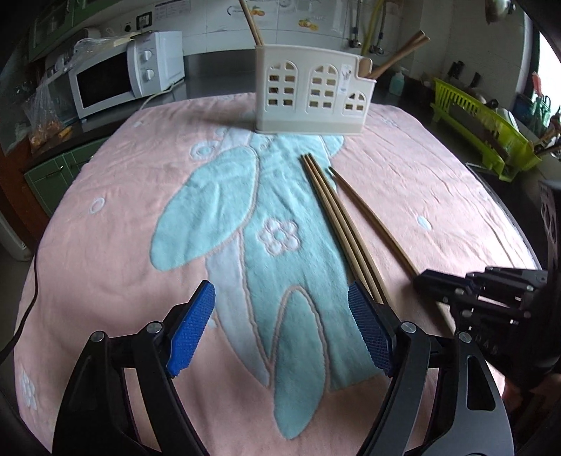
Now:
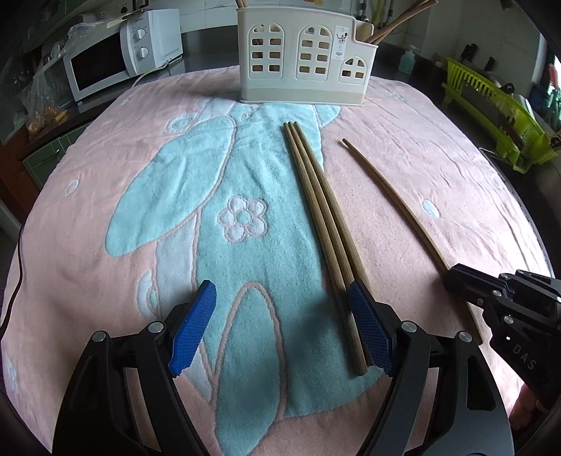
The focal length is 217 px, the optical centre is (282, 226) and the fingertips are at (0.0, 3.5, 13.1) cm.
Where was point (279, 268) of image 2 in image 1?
[314, 273]
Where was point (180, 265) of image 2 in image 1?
[231, 275]
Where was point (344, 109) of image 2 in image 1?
[347, 139]
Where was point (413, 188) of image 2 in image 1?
[408, 207]
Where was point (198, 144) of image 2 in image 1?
[228, 171]
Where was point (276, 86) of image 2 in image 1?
[288, 118]
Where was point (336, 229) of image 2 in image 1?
[355, 242]
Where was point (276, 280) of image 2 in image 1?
[313, 282]
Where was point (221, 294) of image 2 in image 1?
[271, 296]
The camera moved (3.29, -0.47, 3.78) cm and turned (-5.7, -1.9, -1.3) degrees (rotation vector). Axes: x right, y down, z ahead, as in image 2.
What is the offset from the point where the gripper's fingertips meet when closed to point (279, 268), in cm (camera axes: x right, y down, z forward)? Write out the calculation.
Same point in image 1: (314, 273)
Lens distortion: small
With the camera's turn undone = (314, 273) rotated by (5.7, 1.9, 1.3) degrees = (320, 252)
Parallax in x = 320 - 279 = 41 px
Pixels from centre = 320 - 282 = 38 px
Depth = (focal length × move right - pixels from centre × move ahead) / parallax = (217 × 3.29 - 38 × 3.78) / 41 = (713.93 - 143.64) / 41 = 570.29 / 41 = 13.9 cm
Right of the camera = (x - centre x) × depth / focal length = (279 - 282) × 13.9 / 217 = -0.2 cm
Down from the camera = (y - centre y) × depth / focal length = (268 - 226) × 13.9 / 217 = 2.7 cm
Offset = (right, down, depth) - fingertips = (-0.2, 2.7, 13.9) - (0.0, 3.5, 13.1) = (-0.2, -0.8, 0.8) cm
Between the fingers? maybe
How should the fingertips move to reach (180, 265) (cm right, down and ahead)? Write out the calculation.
Same point in image 1: (231, 275)
Lens distortion: too large to triangulate
Depth ≈ 13.2 cm
Right of the camera ≈ -6.8 cm
Down from the camera ≈ 2.6 cm
Offset = (right, down, depth) - fingertips = (-6.8, 2.6, 13.2) - (0.0, 3.5, 13.1) = (-6.8, -0.9, 0.1) cm
Between the fingers? no
